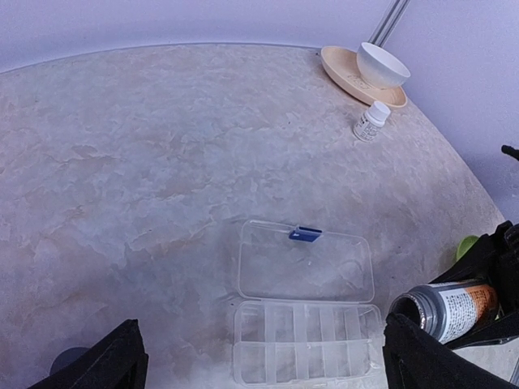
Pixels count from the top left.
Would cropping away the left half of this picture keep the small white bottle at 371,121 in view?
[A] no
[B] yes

[B]

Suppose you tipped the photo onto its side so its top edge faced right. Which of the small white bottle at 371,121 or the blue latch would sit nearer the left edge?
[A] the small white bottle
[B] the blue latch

[B]

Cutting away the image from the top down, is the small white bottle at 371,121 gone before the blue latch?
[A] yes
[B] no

[A]

